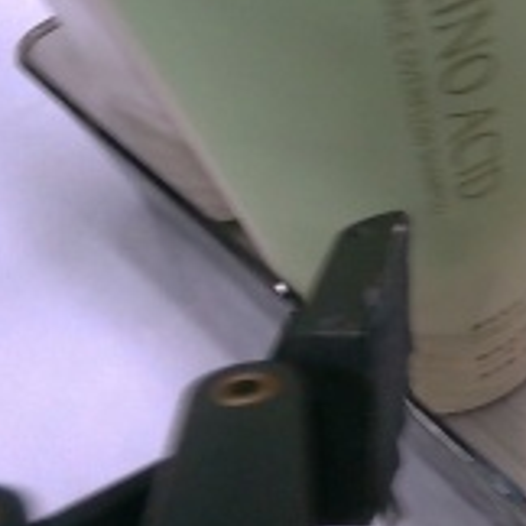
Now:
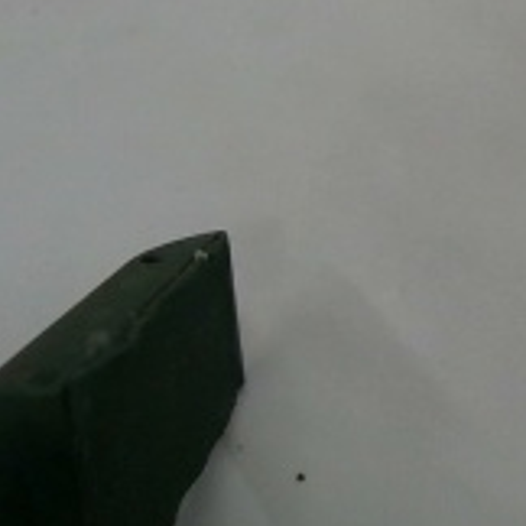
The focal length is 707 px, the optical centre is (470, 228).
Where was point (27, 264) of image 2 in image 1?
out of view
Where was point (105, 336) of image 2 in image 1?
on the gripper
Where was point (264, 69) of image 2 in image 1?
out of view
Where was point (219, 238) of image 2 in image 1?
on the gripper
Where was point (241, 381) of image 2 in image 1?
on the gripper
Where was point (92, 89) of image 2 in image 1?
out of view
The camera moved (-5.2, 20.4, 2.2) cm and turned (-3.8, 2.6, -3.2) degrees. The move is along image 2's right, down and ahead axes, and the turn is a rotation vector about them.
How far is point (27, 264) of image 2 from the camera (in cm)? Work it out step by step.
In image 1: out of view, so can't triangulate
Depth ~ 10.9 cm
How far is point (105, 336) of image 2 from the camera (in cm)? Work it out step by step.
In image 1: it moves with the camera, so can't triangulate
Depth ~ 6.5 cm
